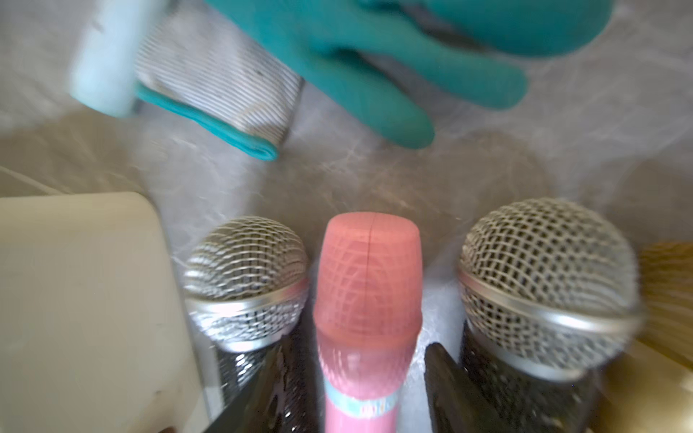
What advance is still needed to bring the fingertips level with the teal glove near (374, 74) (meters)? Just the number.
0.050
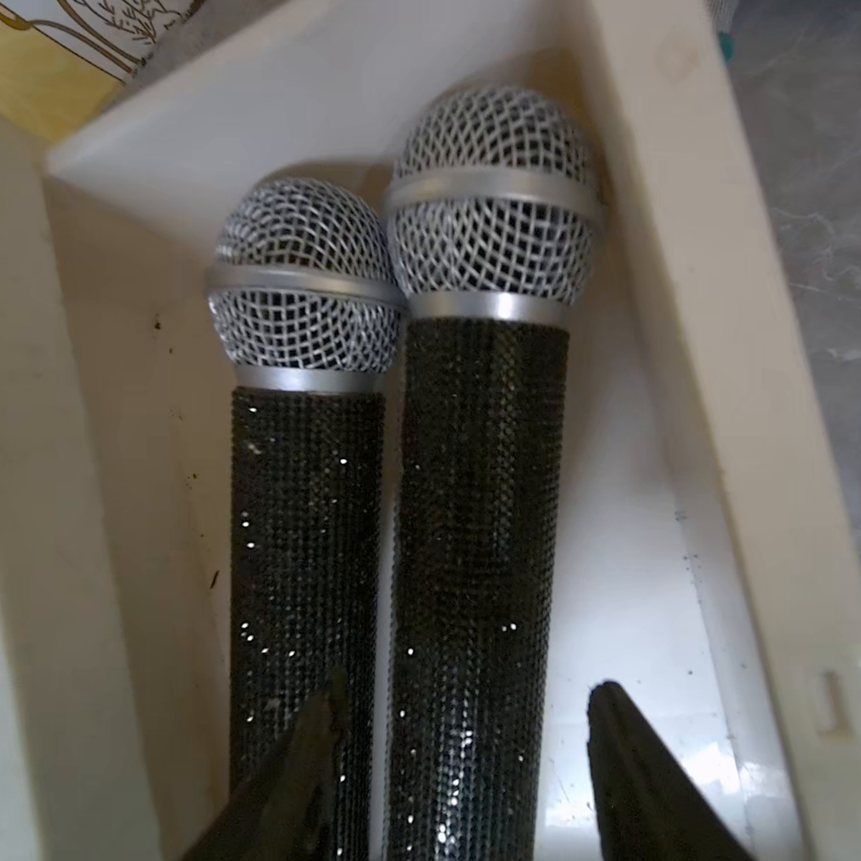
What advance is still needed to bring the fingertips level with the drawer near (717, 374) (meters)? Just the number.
0.009
